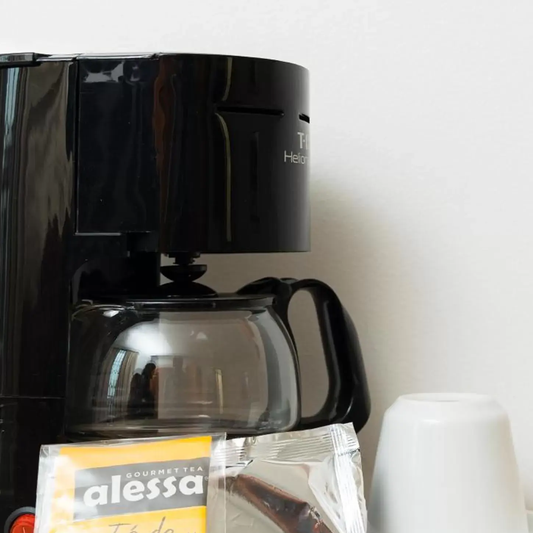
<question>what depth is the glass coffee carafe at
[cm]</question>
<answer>roughly 74.9cm</answer>
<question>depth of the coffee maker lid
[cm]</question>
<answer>roughly 74.2cm</answer>
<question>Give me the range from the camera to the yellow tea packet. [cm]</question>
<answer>roughly 71.3cm</answer>
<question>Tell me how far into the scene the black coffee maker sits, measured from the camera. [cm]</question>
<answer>roughly 75.5cm</answer>
